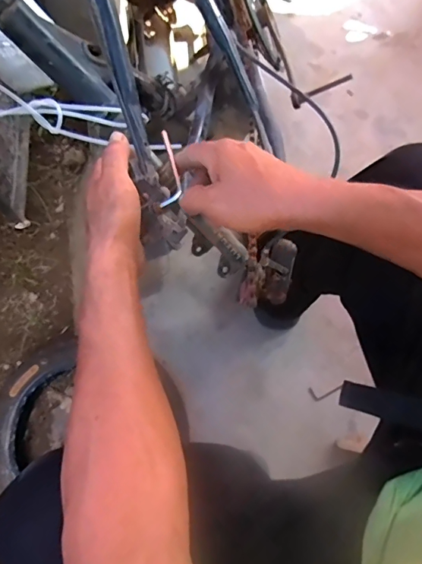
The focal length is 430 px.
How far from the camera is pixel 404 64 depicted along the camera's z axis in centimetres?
110.9

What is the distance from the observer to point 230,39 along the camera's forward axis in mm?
437

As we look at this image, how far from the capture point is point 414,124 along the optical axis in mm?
1051

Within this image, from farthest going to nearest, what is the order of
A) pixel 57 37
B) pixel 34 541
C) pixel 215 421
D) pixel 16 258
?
pixel 16 258
pixel 215 421
pixel 57 37
pixel 34 541

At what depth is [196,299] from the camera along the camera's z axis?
89.9 cm

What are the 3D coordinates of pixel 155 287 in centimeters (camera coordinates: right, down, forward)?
(-11.4, 1.2, 89.6)

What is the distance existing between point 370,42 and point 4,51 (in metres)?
0.949

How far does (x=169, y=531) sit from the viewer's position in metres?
0.288

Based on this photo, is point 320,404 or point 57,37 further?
point 320,404

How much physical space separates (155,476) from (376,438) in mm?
282

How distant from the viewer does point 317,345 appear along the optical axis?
89.4cm

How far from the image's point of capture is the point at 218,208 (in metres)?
0.354

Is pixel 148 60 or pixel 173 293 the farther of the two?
pixel 148 60

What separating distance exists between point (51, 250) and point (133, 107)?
59.9 cm

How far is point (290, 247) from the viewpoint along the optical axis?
45.4 cm

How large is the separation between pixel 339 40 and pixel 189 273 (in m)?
0.767

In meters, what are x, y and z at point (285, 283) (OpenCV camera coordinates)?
(0.083, 0.002, 0.478)

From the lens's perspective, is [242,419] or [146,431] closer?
[146,431]

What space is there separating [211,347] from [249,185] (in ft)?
1.872

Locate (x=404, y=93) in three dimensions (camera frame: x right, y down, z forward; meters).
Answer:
(0.487, -0.474, 1.087)

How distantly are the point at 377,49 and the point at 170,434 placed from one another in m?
1.179

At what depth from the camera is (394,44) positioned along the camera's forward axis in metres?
1.125

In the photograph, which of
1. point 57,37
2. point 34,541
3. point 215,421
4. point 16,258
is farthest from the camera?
point 16,258
